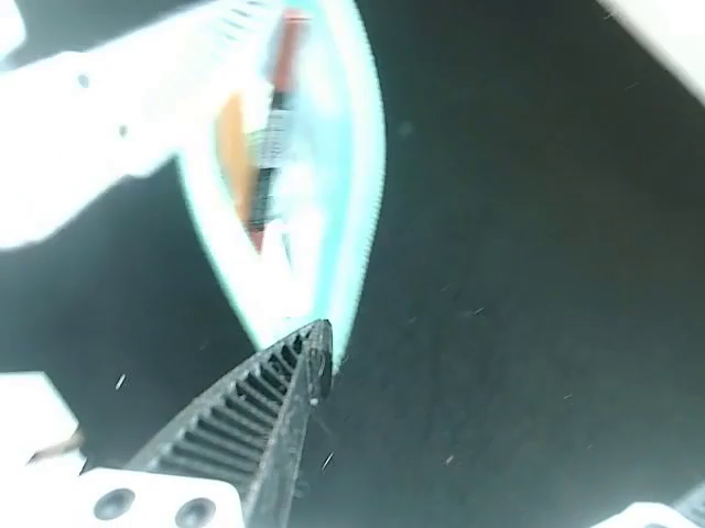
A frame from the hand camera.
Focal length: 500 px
Hey, which is nearer the camera, the spot at (370, 312) or the spot at (686, 23)?
The closer one is the spot at (370, 312).
What distance is the spot at (578, 260) from the camera at? A rough figure will do.
The depth is 0.39 meters.
Tell me the distance between the camera and the spot at (675, 185). A rough figure will do.
Estimated at 0.42 meters.
The spot at (316, 466) is it farther from camera than the spot at (434, 114)?
Nope.
Please report the distance between the lens and the spot at (42, 249). A rough figure will do.
It's roughly 0.33 meters from the lens.
